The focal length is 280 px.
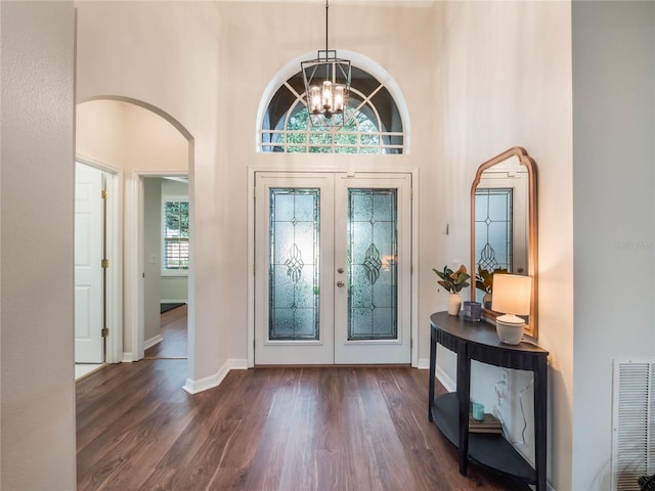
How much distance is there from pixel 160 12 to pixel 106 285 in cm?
282

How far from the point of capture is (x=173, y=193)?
678 centimetres

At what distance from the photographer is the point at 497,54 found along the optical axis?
6.81 feet

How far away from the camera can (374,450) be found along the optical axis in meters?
1.94

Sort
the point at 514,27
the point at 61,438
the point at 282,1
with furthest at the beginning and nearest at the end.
the point at 282,1
the point at 514,27
the point at 61,438

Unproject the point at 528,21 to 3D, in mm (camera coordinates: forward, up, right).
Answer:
(1755, 1382, 1243)

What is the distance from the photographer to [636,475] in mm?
1457

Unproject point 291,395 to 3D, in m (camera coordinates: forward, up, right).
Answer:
(2.65, -1.40, -0.34)

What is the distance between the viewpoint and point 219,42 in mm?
3078

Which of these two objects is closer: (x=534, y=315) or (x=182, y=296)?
(x=534, y=315)

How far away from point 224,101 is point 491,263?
3102mm

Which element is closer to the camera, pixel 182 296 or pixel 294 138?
pixel 294 138

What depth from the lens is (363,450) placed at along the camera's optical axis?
6.37 feet

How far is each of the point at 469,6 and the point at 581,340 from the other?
277 centimetres

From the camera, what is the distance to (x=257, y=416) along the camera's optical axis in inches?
91.5

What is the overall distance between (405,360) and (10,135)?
3473 millimetres

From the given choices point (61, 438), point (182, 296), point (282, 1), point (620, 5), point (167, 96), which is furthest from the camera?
point (182, 296)

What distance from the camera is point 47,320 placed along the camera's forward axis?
0.96 metres

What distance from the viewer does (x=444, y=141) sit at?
2.99 metres

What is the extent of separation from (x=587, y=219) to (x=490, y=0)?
1885mm

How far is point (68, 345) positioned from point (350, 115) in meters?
3.33

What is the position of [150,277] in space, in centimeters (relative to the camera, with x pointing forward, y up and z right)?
(382, -43, -238)

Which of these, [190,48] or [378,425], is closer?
[378,425]
